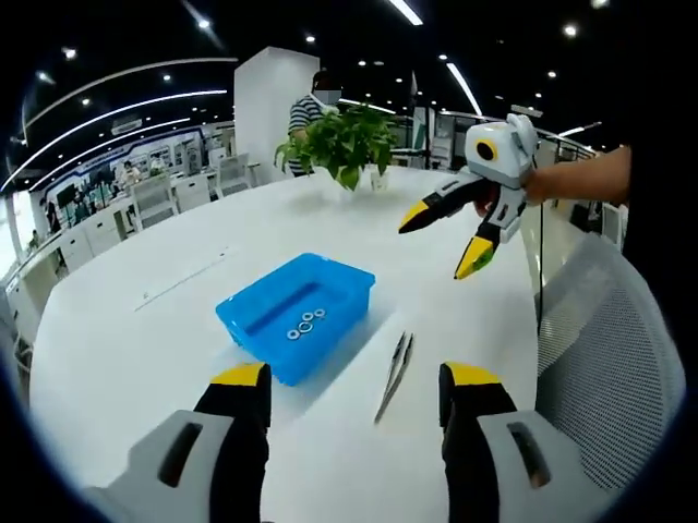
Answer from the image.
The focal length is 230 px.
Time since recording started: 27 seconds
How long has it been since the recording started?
It has been 27 seconds since the recording started.

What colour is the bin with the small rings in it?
The bin is bright blue.

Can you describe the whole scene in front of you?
I'm over a white table in a large, busy office or lab with a dark ceiling and bright strip lights. On the table are an open plastic bin with some small rings in it, a pair of tweezers and a leafy plant. A person's arm reaches in from the right with another gripper, and other people and desks are in the background.

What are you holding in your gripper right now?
Nothing, it's empty.

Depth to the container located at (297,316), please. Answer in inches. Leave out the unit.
11.6

